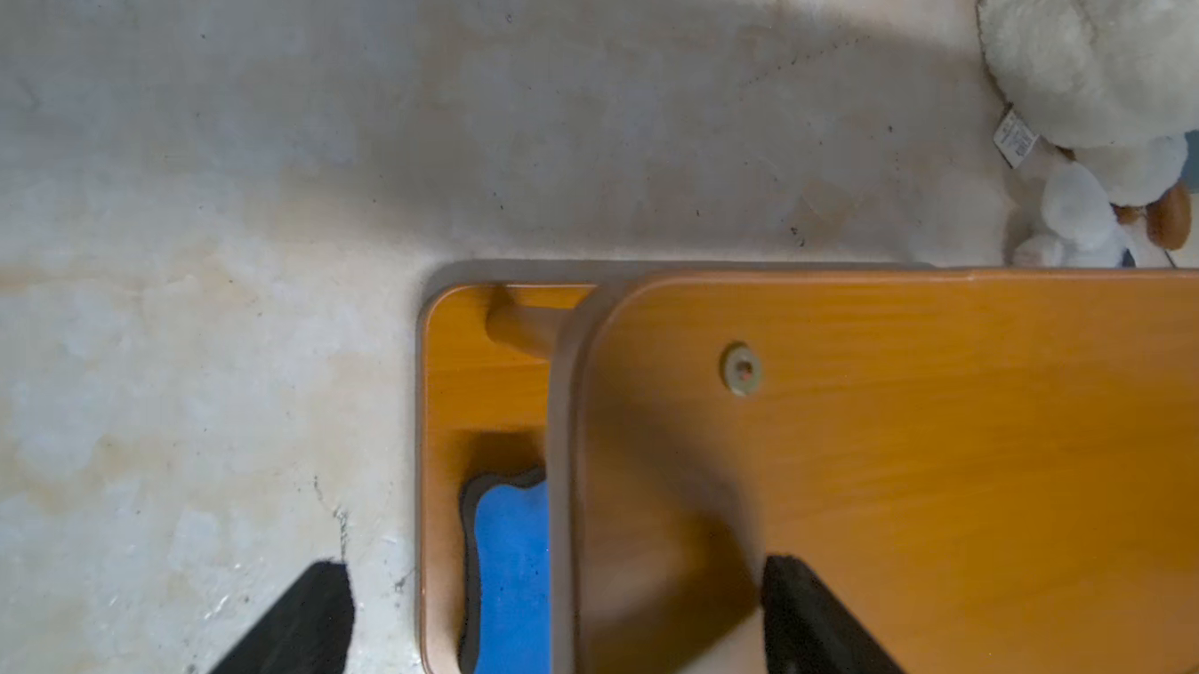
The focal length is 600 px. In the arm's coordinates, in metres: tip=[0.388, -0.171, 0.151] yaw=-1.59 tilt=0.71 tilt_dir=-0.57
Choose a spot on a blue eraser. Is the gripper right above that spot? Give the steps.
Blue eraser: at (502, 649)
Going straight down, the gripper lands at: (568, 587)
Gap right in the image ≈ 0.024 m, after correcting for the viewing angle (in raw pixels, the point is left of the landing spot)
Gap up in the image ≈ -0.060 m
Image right, in the arm's axes = (cos(yaw), sin(yaw)) = (cos(-1.59), sin(-1.59)) = (-0.019, -1.000)
Image up, in the arm's axes = (-sin(yaw), cos(yaw)) = (1.000, -0.019)
Move = gap right × image right + gap up × image up = 0.024 × (-0.019, -1.000) + (-0.060) × (1.000, -0.019) = (-0.060, -0.023) m
New position = tip + move = (0.388, -0.171) + (-0.060, -0.023) = (0.328, -0.194) m
Length of the move = √((-0.060)² + (-0.023)²) = 0.064 m
Lined up (within 0.02 m)? 0.064 ≥ 0.02, so no
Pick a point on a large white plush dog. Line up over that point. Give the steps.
Large white plush dog: at (1125, 63)
Going straight down, the gripper lands at: (568, 587)
Gap right in the image ≈ 0.348 m
Gap up in the image ≈ 0.166 m
Image right, in the arm's axes = (cos(yaw), sin(yaw)) = (cos(-1.59), sin(-1.59)) = (-0.019, -1.000)
Image up, in the arm's axes = (-sin(yaw), cos(yaw)) = (1.000, -0.019)
Move = gap right × image right + gap up × image up = 0.348 × (-0.019, -1.000) + 0.166 × (1.000, -0.019) = (0.159, -0.351) m
New position = tip + move = (0.388, -0.171) + (0.159, -0.351) = (0.547, -0.522) m
Length of the move = √(0.159² + (-0.351)²) = 0.385 m
Already lined up (within 0.02 m)? 0.385 ≥ 0.02, so no
